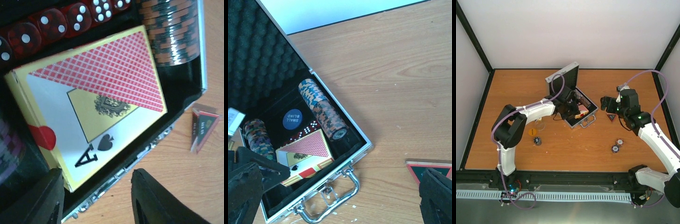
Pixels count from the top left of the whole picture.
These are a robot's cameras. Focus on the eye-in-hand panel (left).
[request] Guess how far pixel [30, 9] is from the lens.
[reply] 9.0 cm
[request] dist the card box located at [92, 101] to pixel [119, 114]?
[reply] 2.1 cm
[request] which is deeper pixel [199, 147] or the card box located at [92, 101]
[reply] Pixel [199, 147]
